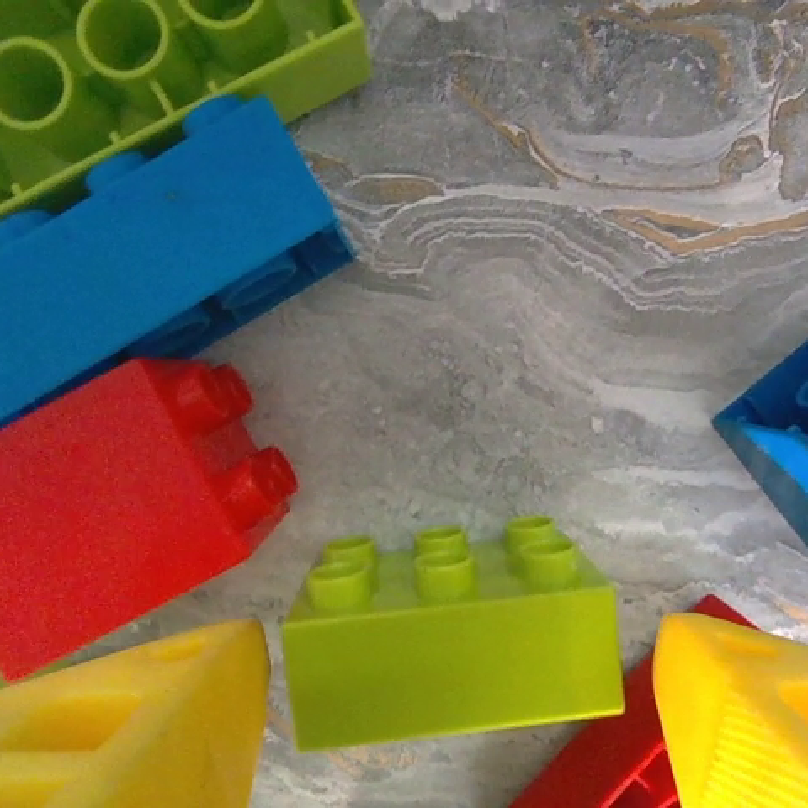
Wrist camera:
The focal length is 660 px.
If you counted objects on each side of the photo's vertical midline, which side's count, right or left, would leave out the blue lego at (113, 270)?
=> Right
Between saying the upturned yellow-green lego at (123, 76) is on the photo's right and saying it is on the photo's left, which is accurate, the first or the second?
=> The second
To slide the upturned yellow-green lego at (123, 76) toward the centre of the photo, which side of it should you push on, left or right?
=> Left
